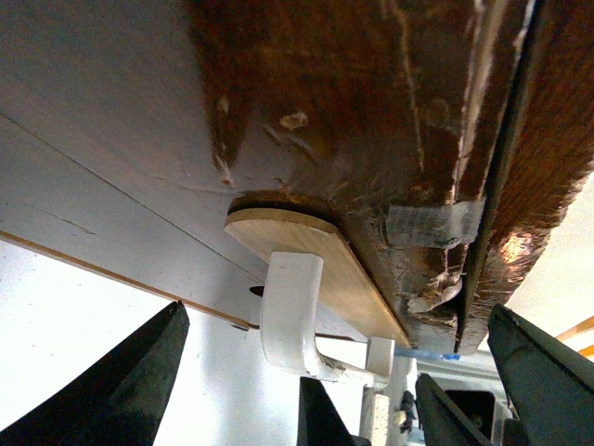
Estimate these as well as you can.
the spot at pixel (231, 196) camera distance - 0.08 meters
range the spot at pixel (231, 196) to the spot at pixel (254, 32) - 0.04 meters
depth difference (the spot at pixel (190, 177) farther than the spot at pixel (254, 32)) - 0.04 meters
